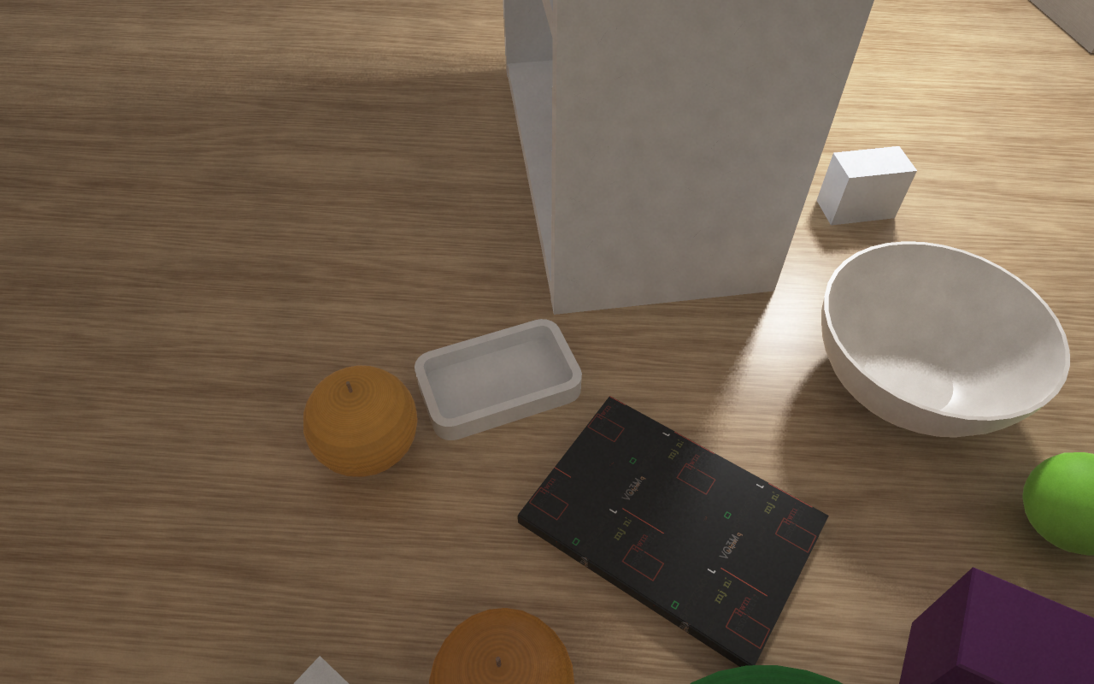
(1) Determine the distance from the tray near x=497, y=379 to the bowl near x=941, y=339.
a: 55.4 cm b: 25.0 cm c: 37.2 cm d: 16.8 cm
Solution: c: 37.2 cm
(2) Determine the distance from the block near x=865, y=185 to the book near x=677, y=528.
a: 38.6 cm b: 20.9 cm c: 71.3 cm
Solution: a: 38.6 cm
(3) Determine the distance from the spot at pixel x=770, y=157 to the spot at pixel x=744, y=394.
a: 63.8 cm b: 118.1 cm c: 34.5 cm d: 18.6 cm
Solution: d: 18.6 cm
